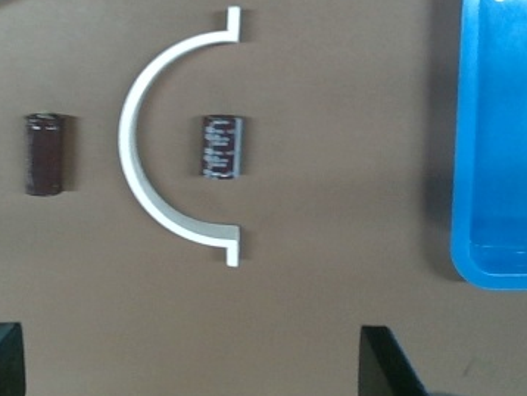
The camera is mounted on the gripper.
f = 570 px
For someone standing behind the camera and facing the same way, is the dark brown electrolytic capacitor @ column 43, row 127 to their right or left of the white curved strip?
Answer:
left
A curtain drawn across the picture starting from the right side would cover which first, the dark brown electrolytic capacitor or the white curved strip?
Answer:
the white curved strip
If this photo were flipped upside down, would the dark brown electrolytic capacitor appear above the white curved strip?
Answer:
no
